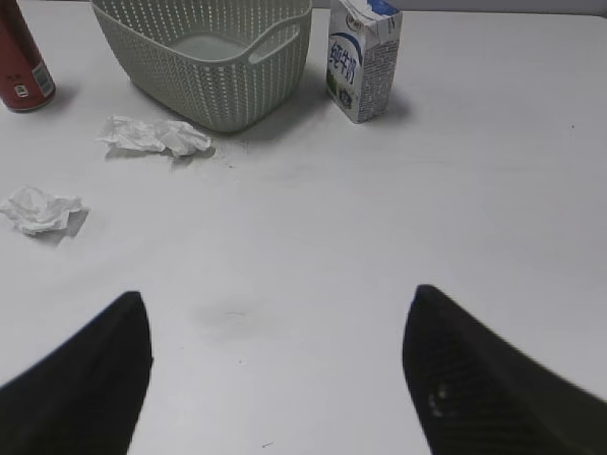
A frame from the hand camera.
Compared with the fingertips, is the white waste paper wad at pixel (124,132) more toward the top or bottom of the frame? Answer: Top.
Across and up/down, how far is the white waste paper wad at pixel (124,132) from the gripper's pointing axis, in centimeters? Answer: 14.0cm to the left, 4.3cm down.
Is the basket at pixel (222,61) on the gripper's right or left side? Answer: Left.
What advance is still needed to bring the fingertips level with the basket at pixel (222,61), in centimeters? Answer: Approx. 33.2cm.
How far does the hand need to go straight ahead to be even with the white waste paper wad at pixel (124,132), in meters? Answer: Approx. 0.373m.
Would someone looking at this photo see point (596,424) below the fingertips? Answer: Yes.
